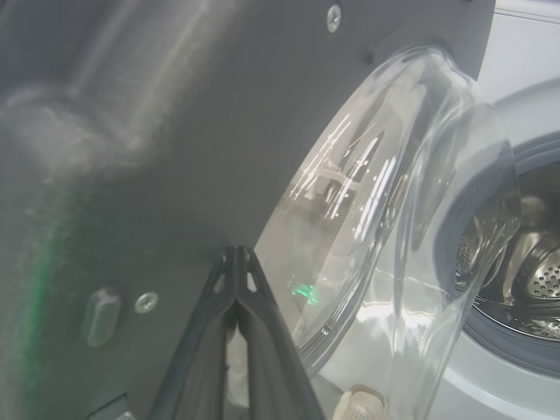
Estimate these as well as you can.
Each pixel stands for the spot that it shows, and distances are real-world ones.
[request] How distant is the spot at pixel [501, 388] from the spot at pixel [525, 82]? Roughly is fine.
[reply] about 16 inches
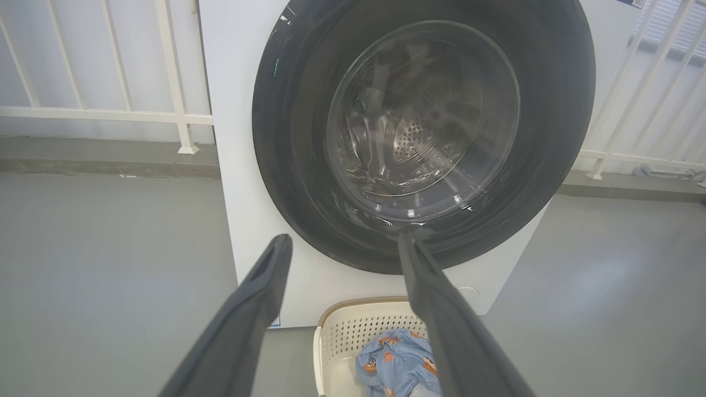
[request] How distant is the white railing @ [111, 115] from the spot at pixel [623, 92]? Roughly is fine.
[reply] about 86 inches
